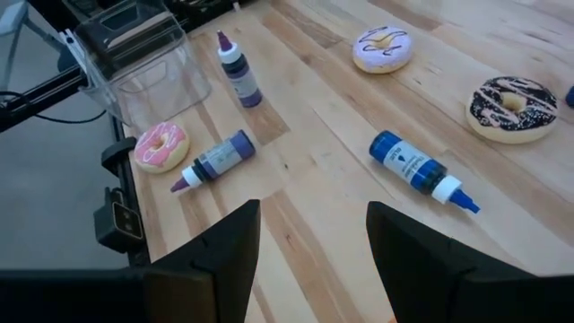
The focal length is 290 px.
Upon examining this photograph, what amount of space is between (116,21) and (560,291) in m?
0.709

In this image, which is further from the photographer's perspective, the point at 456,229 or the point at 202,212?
the point at 202,212

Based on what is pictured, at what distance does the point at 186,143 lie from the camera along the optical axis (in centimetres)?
42.3

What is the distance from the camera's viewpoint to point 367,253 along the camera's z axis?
0.289m

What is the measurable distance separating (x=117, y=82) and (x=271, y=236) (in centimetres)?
30.0

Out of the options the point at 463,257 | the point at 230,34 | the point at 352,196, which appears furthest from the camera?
the point at 230,34

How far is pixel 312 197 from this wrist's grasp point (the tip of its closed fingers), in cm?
23.1

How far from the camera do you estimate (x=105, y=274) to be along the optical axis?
3.5cm

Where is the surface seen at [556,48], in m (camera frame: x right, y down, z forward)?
(0.345, -0.148, 0.369)

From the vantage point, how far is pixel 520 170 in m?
0.296

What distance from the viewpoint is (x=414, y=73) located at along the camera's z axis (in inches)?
16.00

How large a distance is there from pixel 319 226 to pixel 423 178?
117 mm

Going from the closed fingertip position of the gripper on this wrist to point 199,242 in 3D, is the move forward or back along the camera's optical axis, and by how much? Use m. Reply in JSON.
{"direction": "back", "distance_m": 0.038}

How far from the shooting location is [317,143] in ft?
1.250

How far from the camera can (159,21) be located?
0.595m

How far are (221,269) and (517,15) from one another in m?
0.553

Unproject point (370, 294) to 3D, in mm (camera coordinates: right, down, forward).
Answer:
(78, 121, 267)

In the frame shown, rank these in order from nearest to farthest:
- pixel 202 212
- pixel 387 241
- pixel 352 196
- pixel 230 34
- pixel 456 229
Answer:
pixel 387 241
pixel 456 229
pixel 352 196
pixel 202 212
pixel 230 34

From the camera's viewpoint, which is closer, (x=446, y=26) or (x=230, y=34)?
(x=446, y=26)

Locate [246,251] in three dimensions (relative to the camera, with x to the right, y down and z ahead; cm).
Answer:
(-1.2, 2.5, 8.3)

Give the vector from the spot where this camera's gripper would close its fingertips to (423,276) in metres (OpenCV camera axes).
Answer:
(0.023, 0.009, -0.039)

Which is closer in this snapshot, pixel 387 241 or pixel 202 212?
pixel 387 241

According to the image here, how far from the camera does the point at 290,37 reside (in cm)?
53.4

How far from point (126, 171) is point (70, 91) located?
340 millimetres

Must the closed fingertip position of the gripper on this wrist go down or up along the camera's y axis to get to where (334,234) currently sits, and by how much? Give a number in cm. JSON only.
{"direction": "down", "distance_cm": 5.7}

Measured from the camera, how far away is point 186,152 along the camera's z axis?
0.421 m

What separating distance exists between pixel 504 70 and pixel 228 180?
38.5 centimetres
